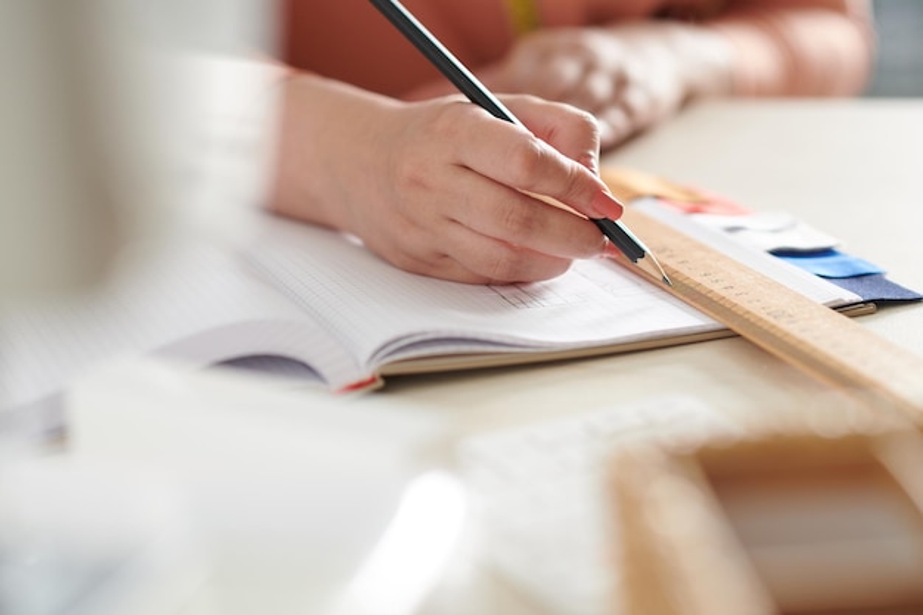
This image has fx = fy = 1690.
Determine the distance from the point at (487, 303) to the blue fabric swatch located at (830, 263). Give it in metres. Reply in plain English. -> As the crow flies, the point at (487, 303) to the blue fabric swatch located at (830, 263) is 0.146 m.
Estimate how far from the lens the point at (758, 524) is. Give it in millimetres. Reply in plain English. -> In camera coordinates, the point at (758, 524) has a depth of 423 mm.
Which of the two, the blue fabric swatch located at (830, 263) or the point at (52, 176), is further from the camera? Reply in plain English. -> When the blue fabric swatch located at (830, 263) and the point at (52, 176) are compared by camera distance, the farther is the blue fabric swatch located at (830, 263).
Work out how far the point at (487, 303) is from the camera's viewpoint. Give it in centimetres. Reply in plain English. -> The point at (487, 303) appears at a camera distance of 63.8 cm.
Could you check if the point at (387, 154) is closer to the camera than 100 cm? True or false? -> true
